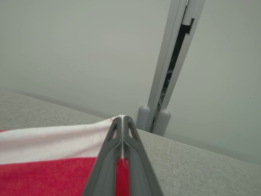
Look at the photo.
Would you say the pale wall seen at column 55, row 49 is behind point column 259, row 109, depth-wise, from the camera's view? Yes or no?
yes
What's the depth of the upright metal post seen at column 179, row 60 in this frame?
~15.1 inches
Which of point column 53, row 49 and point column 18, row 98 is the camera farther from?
point column 53, row 49
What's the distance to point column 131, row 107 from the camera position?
~19.7 inches
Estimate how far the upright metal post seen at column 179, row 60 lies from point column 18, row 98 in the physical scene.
~15.1 inches
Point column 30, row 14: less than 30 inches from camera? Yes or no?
yes
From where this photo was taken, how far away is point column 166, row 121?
~18.4 inches
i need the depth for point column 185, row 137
~19.4 inches
